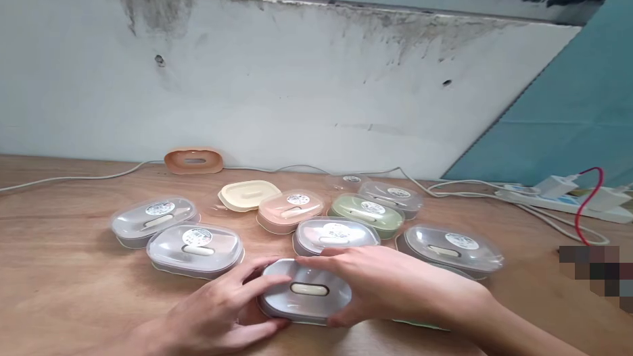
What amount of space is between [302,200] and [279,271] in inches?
6.90

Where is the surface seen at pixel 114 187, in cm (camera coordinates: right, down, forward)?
(-46.2, 2.4, 41.1)

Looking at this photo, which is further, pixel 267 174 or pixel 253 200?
pixel 267 174

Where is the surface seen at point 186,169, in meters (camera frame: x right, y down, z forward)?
(-0.330, -0.031, 0.498)

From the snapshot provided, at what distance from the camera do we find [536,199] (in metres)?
0.653

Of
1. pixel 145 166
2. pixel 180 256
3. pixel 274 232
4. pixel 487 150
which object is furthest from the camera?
pixel 487 150

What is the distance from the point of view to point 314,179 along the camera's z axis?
576 millimetres

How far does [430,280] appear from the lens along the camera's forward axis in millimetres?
187

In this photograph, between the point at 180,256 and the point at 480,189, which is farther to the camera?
the point at 480,189

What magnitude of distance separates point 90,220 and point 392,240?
0.566 meters

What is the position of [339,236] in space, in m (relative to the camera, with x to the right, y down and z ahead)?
(0.035, 0.119, 0.334)

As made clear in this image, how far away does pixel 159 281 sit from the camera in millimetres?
245

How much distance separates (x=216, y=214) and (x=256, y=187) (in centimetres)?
11.2

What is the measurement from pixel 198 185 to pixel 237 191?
139mm

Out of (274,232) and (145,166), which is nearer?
(274,232)

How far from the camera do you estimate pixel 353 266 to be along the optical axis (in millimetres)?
212

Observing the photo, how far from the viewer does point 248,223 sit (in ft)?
1.264

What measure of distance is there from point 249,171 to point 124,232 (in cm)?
34.4

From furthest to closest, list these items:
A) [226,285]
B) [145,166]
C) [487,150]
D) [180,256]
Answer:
[487,150], [145,166], [180,256], [226,285]

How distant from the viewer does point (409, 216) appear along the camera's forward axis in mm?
491

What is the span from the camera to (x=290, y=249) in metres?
0.343

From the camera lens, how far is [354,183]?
58.3 centimetres

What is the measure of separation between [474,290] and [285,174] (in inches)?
18.40
